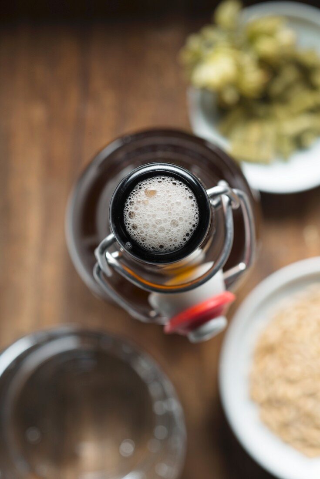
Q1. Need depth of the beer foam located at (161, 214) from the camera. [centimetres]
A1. Estimated at 20.9 cm.

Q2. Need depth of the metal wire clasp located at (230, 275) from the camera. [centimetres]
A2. Estimated at 24.9 cm.

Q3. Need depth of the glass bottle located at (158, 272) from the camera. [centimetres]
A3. Estimated at 22.7 cm.

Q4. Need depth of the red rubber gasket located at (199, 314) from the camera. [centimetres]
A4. Estimated at 23.2 cm.

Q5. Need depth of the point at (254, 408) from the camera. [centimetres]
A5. Estimated at 31.5 cm.

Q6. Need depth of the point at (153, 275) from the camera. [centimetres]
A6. Estimated at 23.0 cm.

